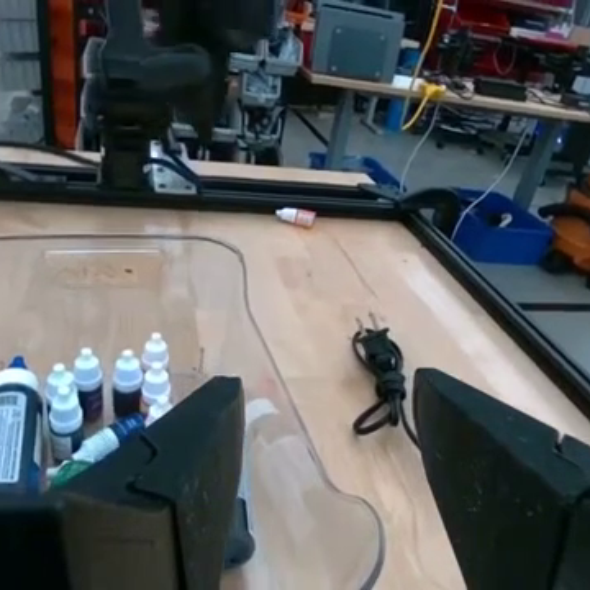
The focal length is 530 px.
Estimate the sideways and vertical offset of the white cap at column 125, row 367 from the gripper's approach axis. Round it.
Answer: 10 cm left, 10 cm down
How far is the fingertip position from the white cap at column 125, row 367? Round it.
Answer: 24 cm
